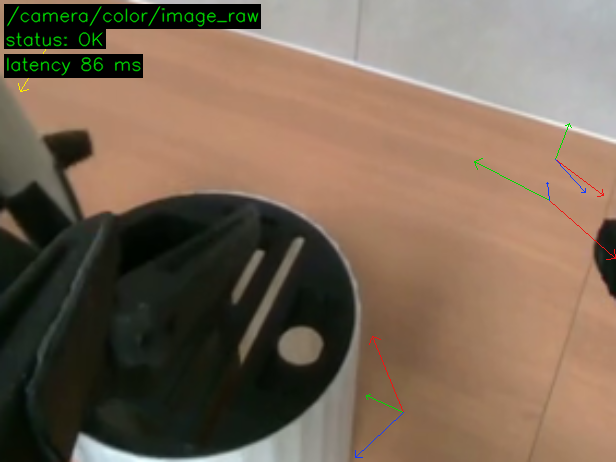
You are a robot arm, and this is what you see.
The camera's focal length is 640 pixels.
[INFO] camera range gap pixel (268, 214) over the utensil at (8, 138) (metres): 0.085
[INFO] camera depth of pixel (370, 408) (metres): 0.464
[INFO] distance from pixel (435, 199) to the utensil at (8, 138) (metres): 0.438
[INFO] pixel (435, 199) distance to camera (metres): 0.618
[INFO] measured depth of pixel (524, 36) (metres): 0.637
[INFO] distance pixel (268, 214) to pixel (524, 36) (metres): 0.425
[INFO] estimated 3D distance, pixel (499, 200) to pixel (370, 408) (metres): 0.260
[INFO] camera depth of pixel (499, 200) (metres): 0.613
